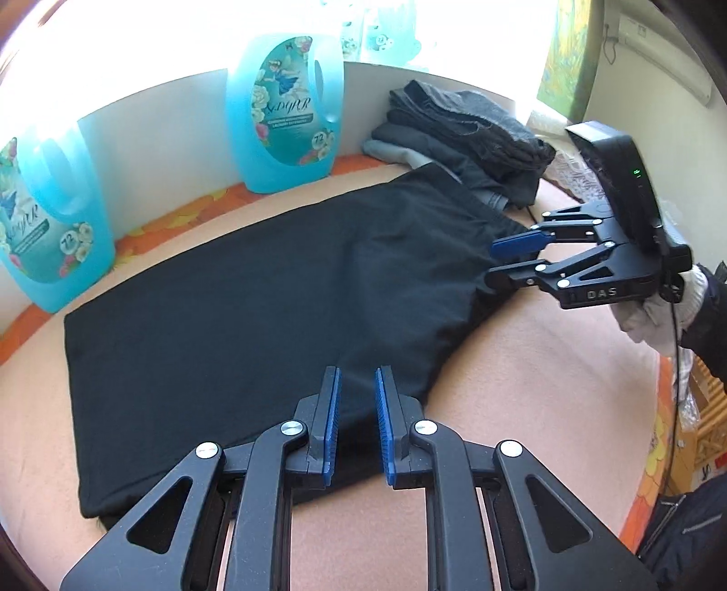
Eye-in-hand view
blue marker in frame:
False.
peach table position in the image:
(536, 391)
